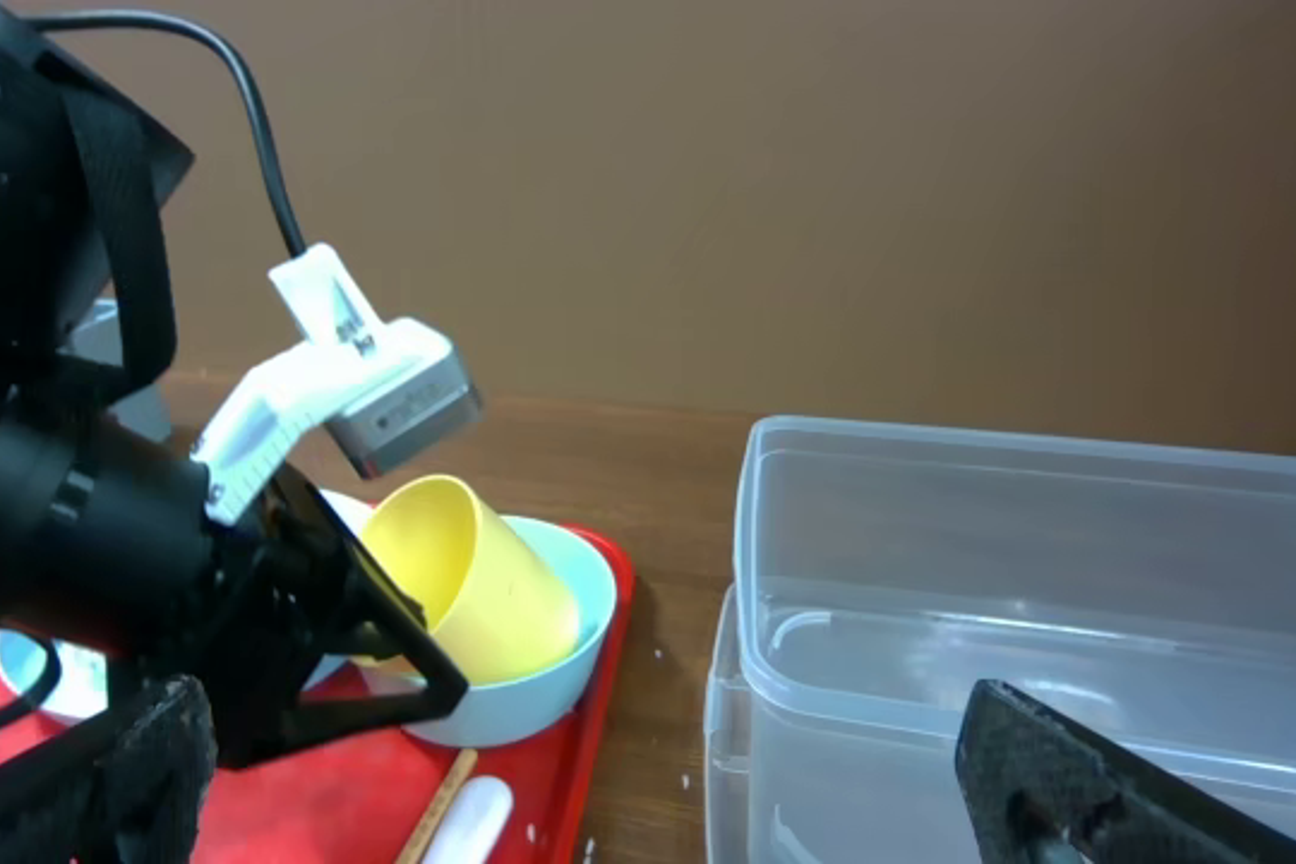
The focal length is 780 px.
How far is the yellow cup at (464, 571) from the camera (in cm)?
33.2
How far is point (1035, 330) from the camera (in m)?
0.555
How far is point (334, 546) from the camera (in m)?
0.223
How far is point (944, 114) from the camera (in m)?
0.510
